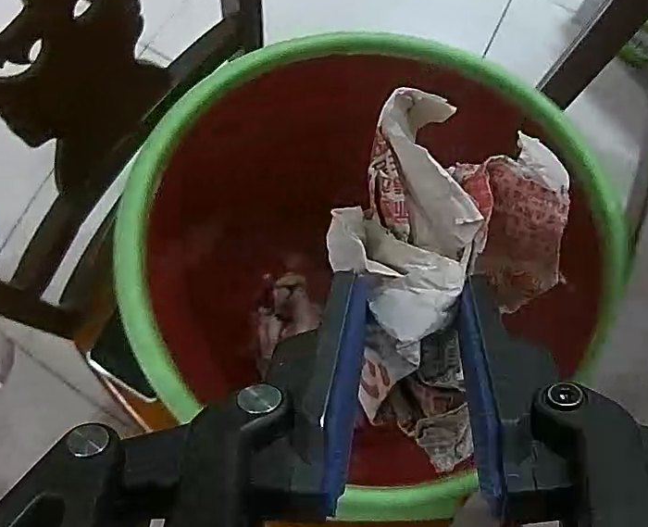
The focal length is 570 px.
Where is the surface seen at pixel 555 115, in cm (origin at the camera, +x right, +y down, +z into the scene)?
(12.3, -7.6, 27.6)

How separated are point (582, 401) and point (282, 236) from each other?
328 mm

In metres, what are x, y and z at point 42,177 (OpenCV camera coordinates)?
(-0.518, -0.130, 0.940)

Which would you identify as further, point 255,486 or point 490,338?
point 490,338

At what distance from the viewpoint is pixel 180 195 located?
0.290 m

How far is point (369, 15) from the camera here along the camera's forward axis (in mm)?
1072

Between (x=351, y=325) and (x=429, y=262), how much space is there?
0.026m

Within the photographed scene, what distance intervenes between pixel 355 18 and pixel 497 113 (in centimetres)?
86.9

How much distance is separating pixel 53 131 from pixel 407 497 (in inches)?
12.68

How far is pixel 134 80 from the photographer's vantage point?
41.0 centimetres

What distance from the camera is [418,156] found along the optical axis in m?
0.128

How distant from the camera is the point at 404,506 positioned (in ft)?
0.771

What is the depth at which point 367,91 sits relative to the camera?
0.322 m

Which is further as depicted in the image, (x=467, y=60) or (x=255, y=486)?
(x=467, y=60)

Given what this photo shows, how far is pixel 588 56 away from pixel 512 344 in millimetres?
827

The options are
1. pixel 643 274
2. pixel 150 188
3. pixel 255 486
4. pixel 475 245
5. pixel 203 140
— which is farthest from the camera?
pixel 203 140

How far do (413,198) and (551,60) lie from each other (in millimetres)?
1137

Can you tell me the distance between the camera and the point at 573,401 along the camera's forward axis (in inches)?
3.13

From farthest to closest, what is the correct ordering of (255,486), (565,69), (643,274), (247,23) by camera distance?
(565,69)
(247,23)
(643,274)
(255,486)

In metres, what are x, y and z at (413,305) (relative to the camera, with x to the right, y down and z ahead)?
(0.018, 0.009, 0.117)

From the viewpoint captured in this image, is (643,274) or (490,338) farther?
(643,274)

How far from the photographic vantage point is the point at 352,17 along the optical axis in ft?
3.501

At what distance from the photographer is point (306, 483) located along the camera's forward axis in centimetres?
7.5
